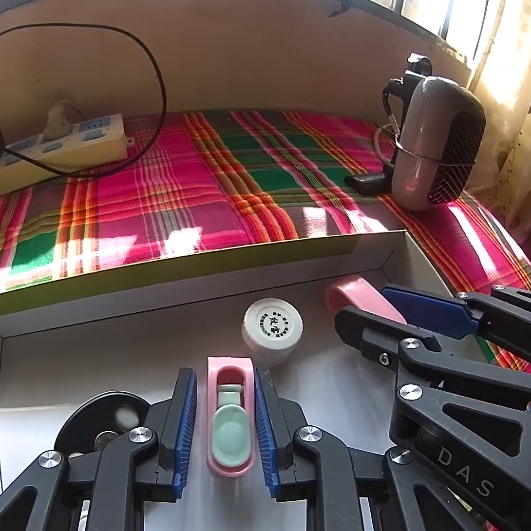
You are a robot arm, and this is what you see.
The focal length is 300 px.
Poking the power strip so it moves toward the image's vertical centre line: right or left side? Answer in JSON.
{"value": "left"}
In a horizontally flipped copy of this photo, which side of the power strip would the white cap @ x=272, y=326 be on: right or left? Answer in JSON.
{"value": "left"}
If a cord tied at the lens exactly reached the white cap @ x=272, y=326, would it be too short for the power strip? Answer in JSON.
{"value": "yes"}
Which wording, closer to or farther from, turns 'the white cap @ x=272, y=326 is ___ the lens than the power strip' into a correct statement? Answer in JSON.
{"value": "closer to"}
